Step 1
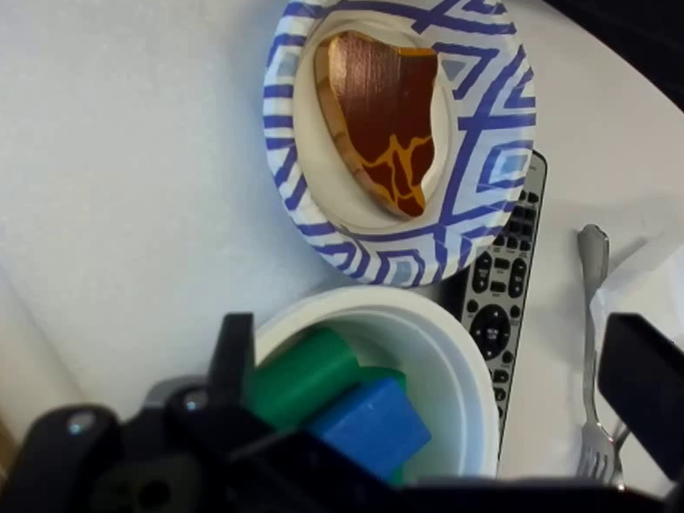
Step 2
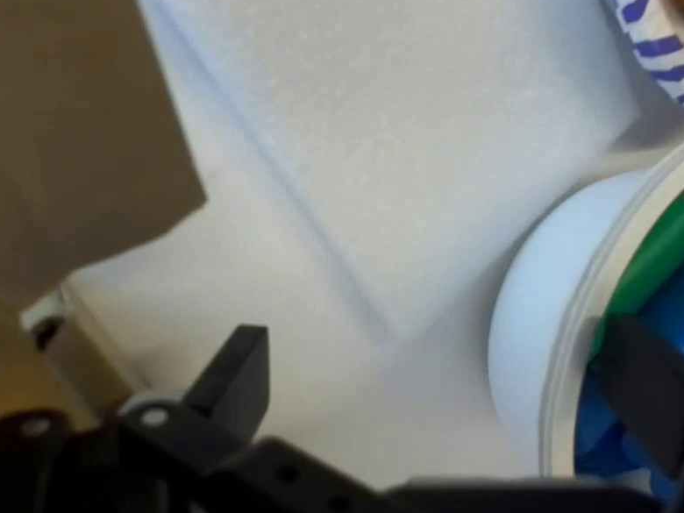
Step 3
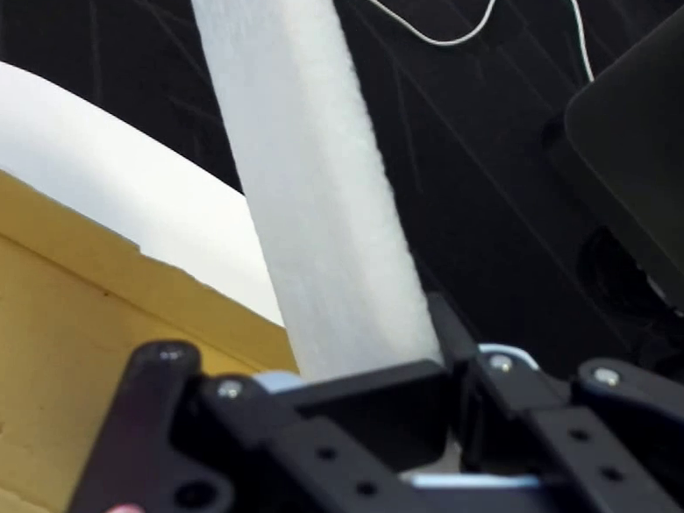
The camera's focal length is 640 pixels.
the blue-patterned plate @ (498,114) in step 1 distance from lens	33.4 cm
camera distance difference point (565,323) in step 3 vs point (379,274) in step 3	134.8 cm
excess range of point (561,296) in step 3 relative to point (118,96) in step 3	37.6 cm
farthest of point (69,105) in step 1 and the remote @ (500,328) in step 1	the remote @ (500,328) in step 1
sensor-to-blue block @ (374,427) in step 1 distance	25.7 cm
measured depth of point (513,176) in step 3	157.8 cm
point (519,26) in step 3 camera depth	173.9 cm
